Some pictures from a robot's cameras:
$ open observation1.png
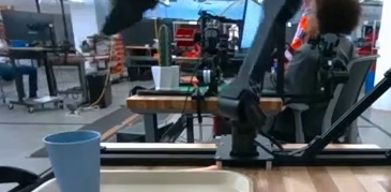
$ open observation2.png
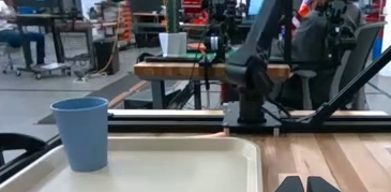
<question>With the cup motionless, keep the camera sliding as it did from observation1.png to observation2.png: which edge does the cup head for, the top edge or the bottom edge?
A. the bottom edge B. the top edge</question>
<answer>B.</answer>
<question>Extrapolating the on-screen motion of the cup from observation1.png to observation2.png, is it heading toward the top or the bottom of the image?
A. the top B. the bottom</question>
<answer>A.</answer>
